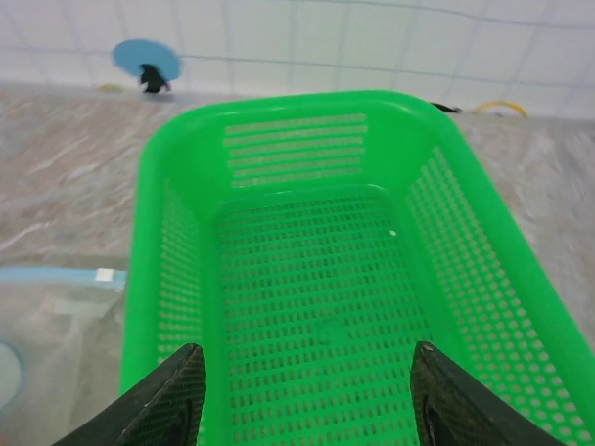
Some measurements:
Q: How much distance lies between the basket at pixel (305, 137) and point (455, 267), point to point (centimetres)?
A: 17.6
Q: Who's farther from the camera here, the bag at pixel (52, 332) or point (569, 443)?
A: bag at pixel (52, 332)
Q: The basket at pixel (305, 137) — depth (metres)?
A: 0.362
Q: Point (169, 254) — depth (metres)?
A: 0.277
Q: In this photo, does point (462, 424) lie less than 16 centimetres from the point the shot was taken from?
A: yes
